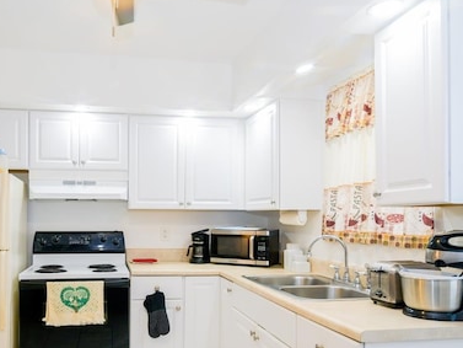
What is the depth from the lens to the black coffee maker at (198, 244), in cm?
333.0
